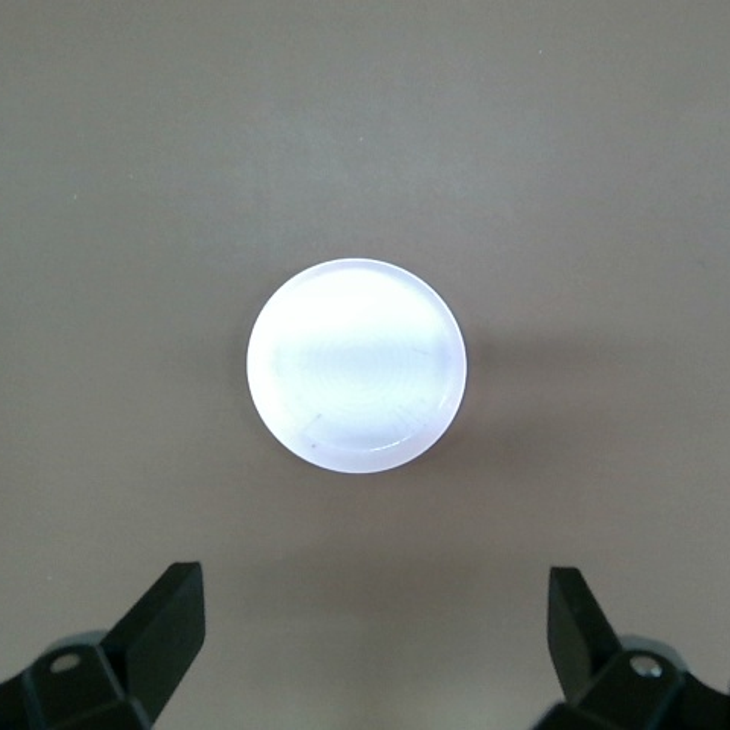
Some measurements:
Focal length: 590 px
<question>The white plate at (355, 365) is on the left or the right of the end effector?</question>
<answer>Relative to the gripper, the white plate at (355, 365) is on the left.</answer>
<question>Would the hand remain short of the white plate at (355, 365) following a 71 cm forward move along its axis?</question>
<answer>no</answer>
